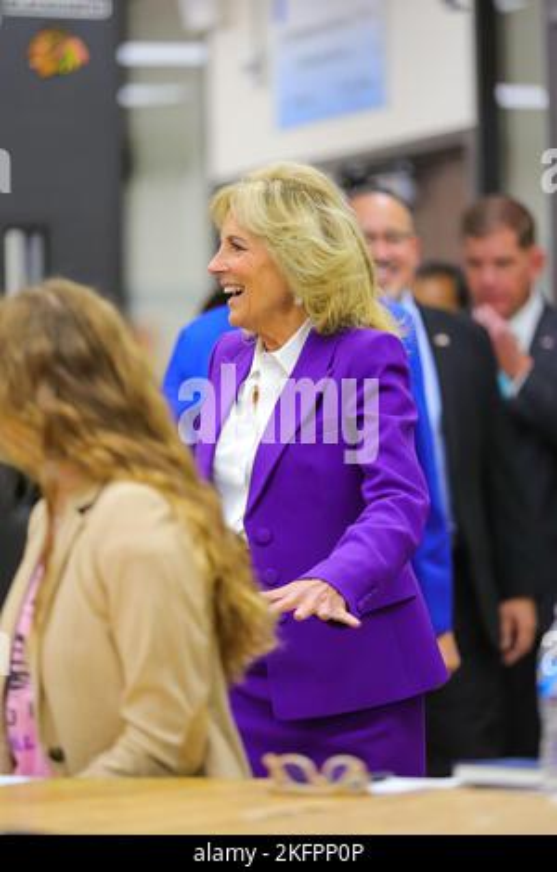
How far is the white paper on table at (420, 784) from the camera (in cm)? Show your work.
Endpoints: (369, 787), (459, 783)
Real size ≈ 10.5 cm
Apparent size = √((459 − 369)² + (787 − 783)²) = 90 px
Focal length ≈ 3320 px
Distance = focal length × real size / apparent size = 3320 × 10.5 / 90 = 387.3 cm
